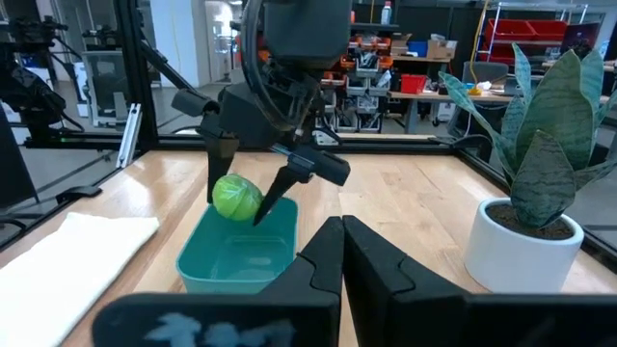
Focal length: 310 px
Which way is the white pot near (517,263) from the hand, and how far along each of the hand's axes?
Looks like 19 centimetres right, 13 centimetres down and 16 centimetres forward.

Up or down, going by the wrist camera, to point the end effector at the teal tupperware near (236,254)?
Direction: down.

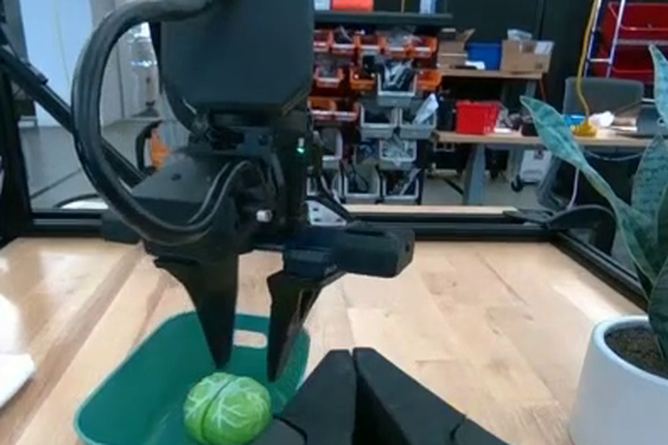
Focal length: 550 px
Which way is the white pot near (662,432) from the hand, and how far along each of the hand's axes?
Looks like 19 centimetres right, 13 centimetres down and 16 centimetres forward.

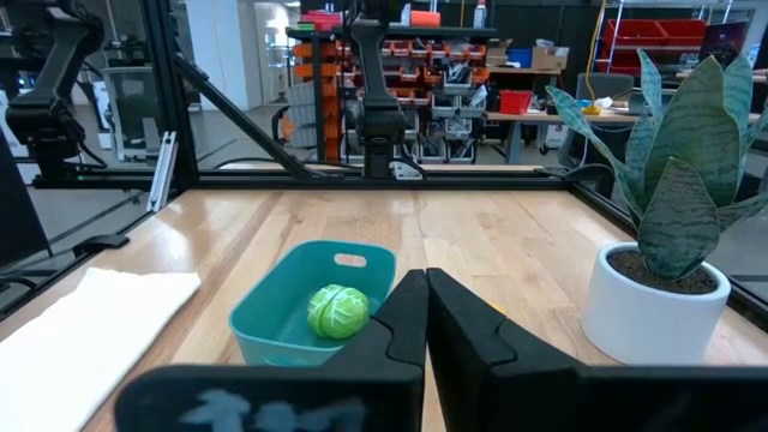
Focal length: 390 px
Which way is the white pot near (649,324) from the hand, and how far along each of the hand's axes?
Looks like 19 centimetres right, 13 centimetres down and 16 centimetres forward.

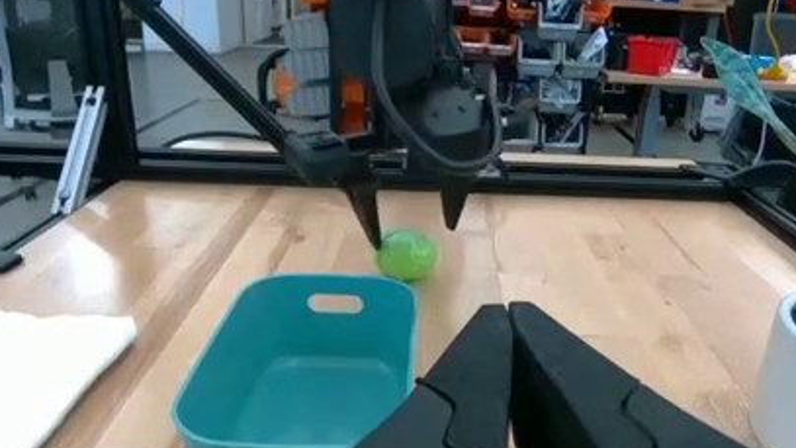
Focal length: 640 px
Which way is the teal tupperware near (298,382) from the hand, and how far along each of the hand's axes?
Looks like 10 centimetres left, 17 centimetres down and 22 centimetres forward.

